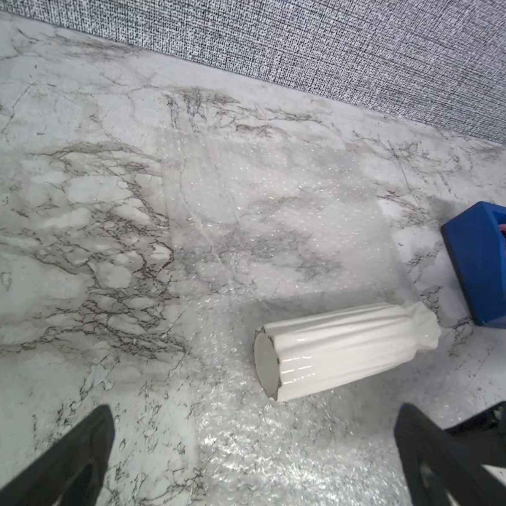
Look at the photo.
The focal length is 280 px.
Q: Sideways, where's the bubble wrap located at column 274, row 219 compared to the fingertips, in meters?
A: Right: 0.032m.
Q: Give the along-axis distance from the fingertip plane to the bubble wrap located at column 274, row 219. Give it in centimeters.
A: 25.1cm.
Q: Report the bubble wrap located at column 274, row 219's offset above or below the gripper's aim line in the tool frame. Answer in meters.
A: Down: 0.026m.
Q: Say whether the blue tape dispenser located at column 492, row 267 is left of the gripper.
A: Nope.
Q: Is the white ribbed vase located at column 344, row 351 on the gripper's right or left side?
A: Right.
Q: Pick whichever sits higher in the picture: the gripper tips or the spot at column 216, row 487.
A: The gripper tips.
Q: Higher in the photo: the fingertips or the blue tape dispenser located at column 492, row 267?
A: The blue tape dispenser located at column 492, row 267.
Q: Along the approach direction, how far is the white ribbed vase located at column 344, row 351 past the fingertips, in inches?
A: 4.4in.
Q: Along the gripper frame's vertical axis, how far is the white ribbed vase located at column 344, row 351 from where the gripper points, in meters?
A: Down: 0.082m.
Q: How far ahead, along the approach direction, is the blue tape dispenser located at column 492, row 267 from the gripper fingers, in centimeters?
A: 24.8cm.
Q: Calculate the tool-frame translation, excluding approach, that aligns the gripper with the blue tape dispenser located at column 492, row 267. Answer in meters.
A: Right: 0.309m, down: 0.086m.
